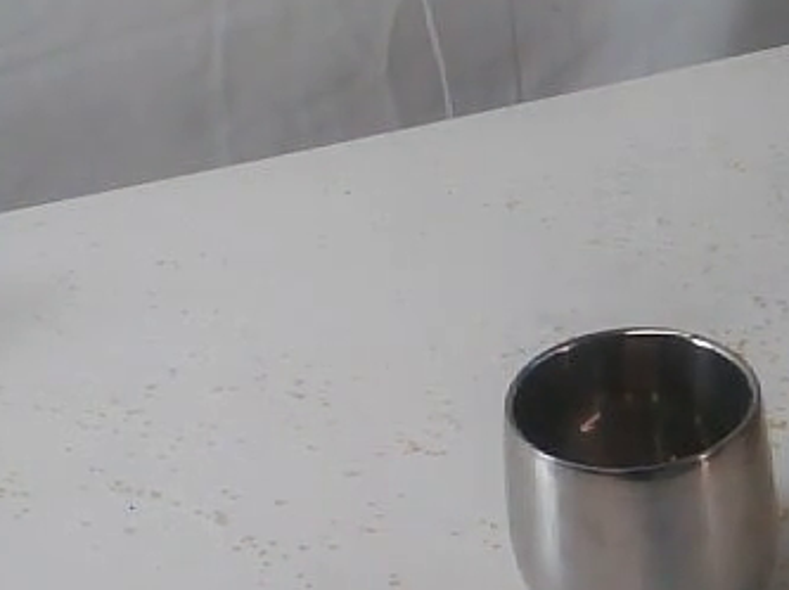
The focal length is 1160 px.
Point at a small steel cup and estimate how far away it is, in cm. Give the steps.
Position in the image: (603, 543)
Edges: (508, 495), (775, 495)
Span in pixels = 775 - 508 = 267 px
Actual span ≈ 6.9 cm
Depth = focal length × actual span / span in pixels = 1160 × 6.9 / 267 = 30.0 cm
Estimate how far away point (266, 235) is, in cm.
61.9
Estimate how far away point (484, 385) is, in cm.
45.6
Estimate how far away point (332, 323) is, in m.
0.521
